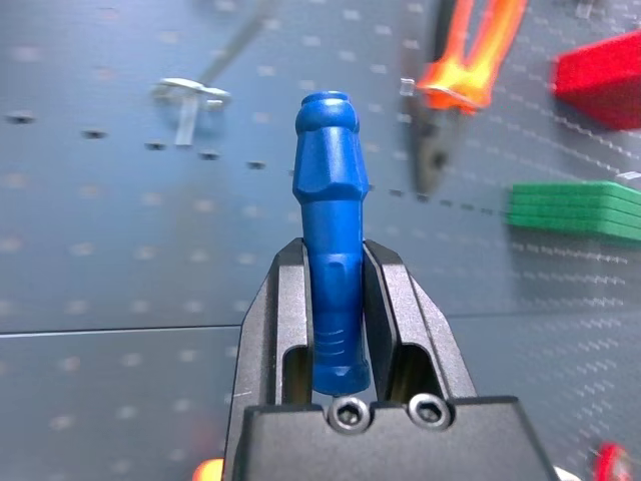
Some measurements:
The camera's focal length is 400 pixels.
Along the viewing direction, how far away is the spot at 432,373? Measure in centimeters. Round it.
8

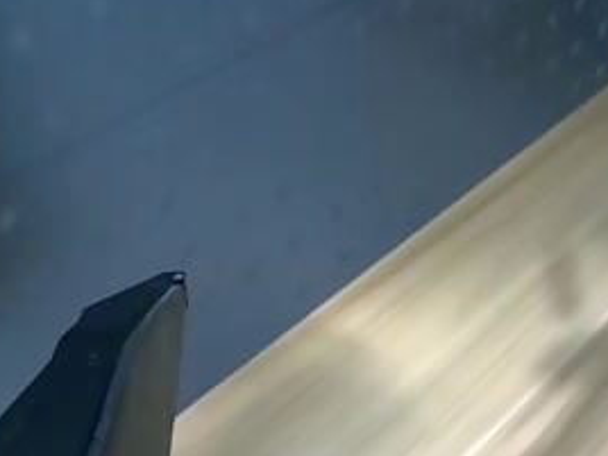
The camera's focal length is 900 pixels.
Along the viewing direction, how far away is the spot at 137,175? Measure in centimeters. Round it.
27

